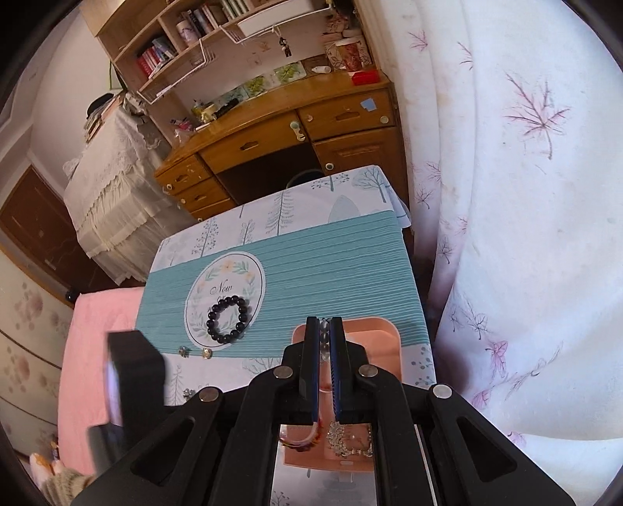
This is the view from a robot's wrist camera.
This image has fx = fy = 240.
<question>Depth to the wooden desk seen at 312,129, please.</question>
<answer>811 mm</answer>
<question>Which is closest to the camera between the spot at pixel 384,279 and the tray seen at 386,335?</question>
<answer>the tray seen at 386,335</answer>
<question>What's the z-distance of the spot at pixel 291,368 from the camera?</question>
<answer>85 mm</answer>
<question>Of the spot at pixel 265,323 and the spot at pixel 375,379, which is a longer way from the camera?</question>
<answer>the spot at pixel 265,323</answer>
